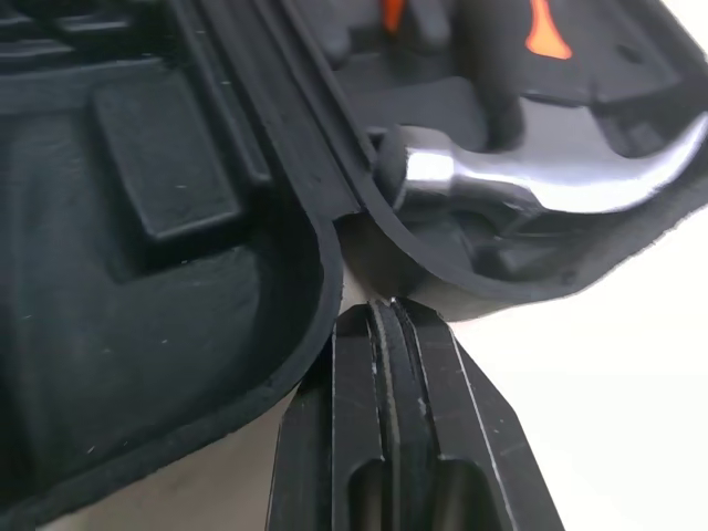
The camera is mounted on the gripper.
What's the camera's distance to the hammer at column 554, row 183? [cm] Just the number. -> 11.1
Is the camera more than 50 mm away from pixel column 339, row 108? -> yes
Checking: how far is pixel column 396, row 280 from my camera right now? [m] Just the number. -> 0.100
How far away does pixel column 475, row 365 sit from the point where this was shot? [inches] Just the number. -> 2.8
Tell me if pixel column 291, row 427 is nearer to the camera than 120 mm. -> yes
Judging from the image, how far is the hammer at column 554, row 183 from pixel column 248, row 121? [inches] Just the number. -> 3.1
